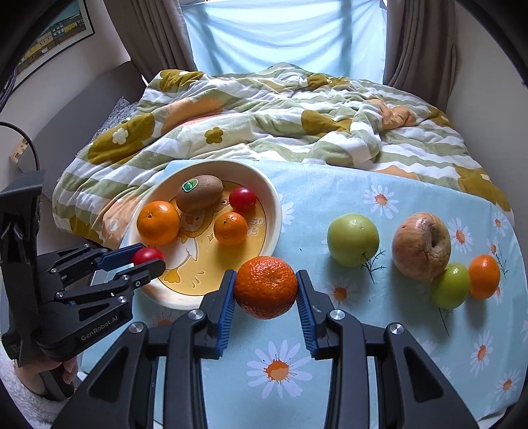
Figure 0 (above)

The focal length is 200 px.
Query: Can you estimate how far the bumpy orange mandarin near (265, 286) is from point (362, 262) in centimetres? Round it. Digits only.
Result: 13
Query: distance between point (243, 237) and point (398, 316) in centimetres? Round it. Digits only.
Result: 19
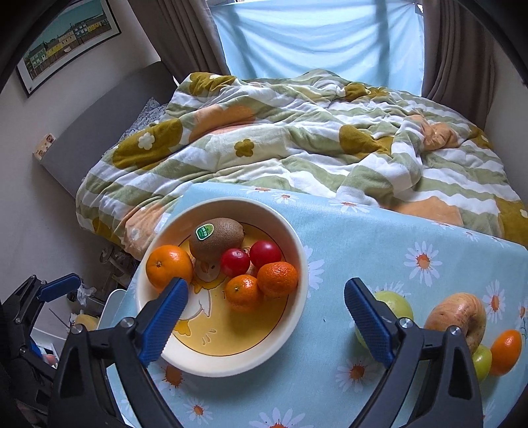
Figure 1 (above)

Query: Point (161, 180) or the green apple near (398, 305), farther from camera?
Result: point (161, 180)
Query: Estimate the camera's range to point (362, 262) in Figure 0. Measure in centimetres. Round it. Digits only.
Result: 18
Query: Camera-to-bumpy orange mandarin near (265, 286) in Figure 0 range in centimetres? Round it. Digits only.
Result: 10
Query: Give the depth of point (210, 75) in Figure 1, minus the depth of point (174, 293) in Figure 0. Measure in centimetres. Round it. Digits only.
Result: 58
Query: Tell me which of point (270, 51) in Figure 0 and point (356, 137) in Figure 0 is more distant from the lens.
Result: point (270, 51) in Figure 0
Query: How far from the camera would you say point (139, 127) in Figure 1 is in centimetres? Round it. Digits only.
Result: 89
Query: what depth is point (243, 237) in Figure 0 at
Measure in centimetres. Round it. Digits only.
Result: 22
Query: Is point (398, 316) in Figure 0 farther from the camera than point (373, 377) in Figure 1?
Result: Yes
